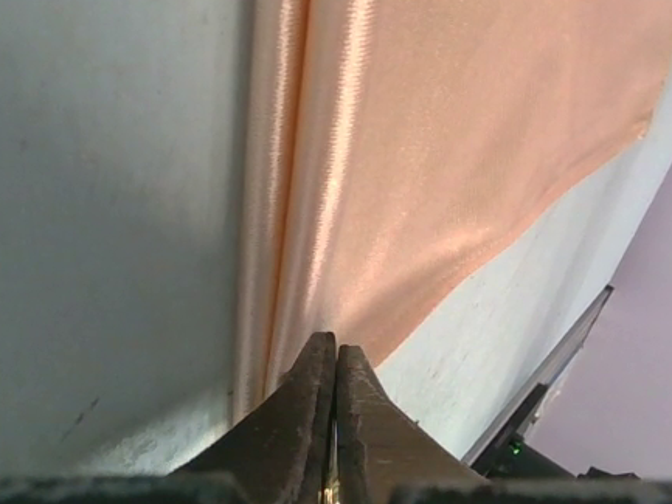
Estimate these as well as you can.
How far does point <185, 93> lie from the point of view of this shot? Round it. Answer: 3 in, roughly.
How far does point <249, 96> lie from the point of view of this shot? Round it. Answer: 4 in, roughly.
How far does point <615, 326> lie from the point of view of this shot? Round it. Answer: 31 in, roughly.
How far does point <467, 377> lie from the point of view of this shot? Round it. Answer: 13 in, roughly.
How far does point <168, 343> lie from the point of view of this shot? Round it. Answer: 4 in, roughly.
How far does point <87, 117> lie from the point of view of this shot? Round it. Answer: 3 in, roughly.
